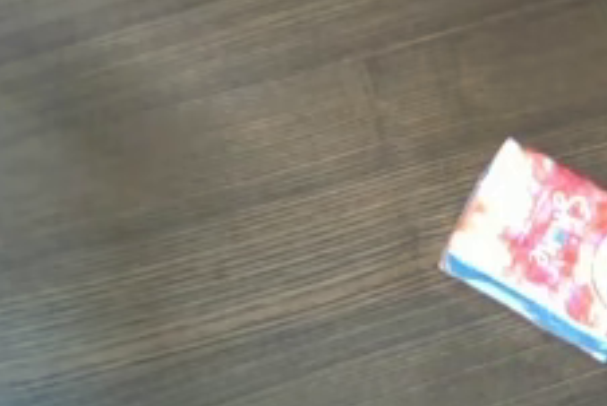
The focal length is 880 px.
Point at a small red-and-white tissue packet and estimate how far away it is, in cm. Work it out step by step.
Pixel: (554, 246)
Opposite edges: (526, 316), (593, 187)
Apparent size = sqrt((593 - 526)^2 + (316 - 187)^2) = 145 px
Real size ≈ 5.4 cm
Depth = focal length * real size / apparent size = 880 * 5.4 / 145 = 32.8 cm
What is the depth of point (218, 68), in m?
0.362
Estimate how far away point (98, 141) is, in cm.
34.8
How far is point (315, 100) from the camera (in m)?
0.360
